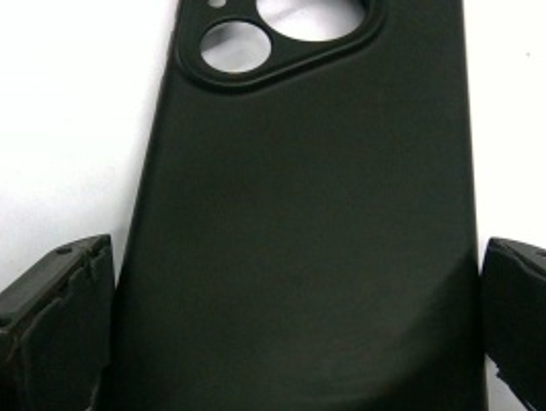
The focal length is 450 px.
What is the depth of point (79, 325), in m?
0.07
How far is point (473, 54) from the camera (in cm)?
12.4
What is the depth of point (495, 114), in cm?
11.8
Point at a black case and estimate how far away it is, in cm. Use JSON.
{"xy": [294, 375], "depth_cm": 8.6}
